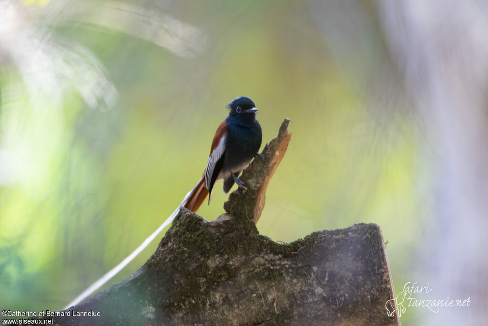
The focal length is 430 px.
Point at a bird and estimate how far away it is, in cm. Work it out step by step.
Pixel: (228, 151)
Endpoints: (194, 211), (253, 102)
Size in pixels = √((253 - 194)² + (211 - 102)²) = 124 px
Actual size ≈ 14.5 cm
Depth = focal length × actual size / size in pixels = 430 × 14.5 / 124 = 50.3 cm
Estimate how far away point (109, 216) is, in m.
0.560
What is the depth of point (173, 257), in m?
0.371
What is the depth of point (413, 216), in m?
0.528
